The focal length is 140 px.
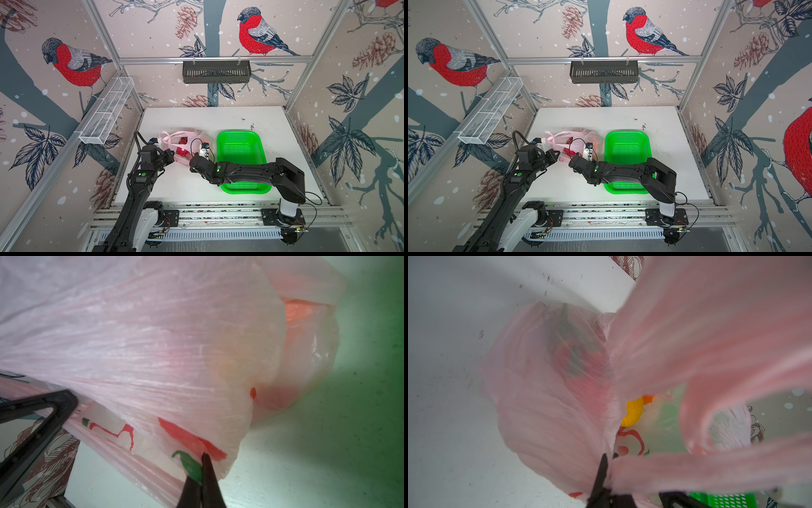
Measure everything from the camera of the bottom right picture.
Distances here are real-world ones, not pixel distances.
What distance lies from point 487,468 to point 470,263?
26.9 centimetres

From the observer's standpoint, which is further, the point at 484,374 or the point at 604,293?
the point at 604,293

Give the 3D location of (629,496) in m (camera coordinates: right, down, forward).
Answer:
(0.009, 0.049, 0.063)

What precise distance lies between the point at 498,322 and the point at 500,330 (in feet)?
0.04

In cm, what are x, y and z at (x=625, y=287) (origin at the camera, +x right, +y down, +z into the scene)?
(5.1, -26.5, 44.2)

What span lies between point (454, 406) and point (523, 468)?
10.6 centimetres

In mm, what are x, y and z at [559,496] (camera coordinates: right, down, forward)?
(-71, 156, 201)

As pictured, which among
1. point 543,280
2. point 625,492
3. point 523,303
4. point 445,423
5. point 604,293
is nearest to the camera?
point 625,492

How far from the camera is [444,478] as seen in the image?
0.480 ft

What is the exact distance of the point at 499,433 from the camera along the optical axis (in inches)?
7.09

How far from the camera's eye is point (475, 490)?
0.16 meters

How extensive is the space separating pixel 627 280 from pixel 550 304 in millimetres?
305

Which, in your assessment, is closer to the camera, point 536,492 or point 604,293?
point 536,492

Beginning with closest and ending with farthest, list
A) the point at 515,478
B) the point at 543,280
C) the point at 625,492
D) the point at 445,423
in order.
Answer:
1. the point at 625,492
2. the point at 445,423
3. the point at 515,478
4. the point at 543,280

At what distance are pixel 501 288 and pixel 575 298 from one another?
0.439 feet

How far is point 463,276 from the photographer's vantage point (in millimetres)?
201

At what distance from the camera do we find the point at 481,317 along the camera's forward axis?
0.20 metres

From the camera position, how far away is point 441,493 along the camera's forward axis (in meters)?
0.14

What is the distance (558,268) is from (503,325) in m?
0.18

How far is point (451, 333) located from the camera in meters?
0.18

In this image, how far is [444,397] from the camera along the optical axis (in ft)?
0.53

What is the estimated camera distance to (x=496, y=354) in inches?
7.71

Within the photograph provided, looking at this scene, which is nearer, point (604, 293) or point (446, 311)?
point (446, 311)
